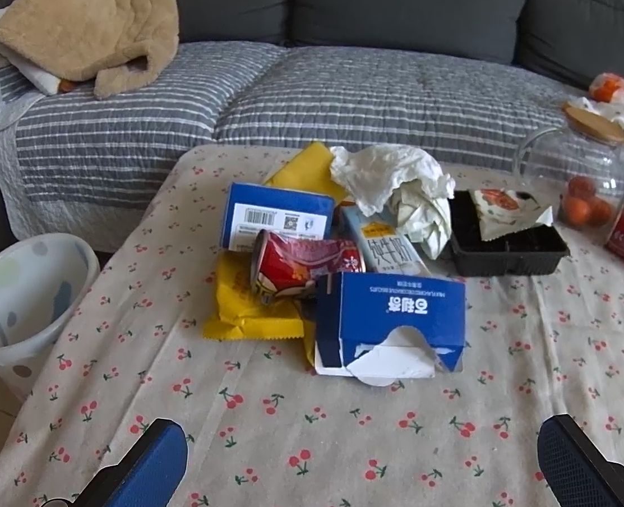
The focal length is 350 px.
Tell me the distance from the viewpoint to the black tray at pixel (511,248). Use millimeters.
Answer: Approx. 346 mm
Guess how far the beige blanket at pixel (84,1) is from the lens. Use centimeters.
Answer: Approx. 62.7 cm
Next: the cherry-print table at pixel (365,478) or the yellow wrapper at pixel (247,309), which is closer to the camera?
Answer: The cherry-print table
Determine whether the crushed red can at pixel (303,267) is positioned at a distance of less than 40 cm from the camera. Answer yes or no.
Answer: Yes
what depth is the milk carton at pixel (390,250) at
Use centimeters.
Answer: Approx. 32.5 cm
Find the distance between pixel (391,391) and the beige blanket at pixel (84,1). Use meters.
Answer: Approx. 0.887 m
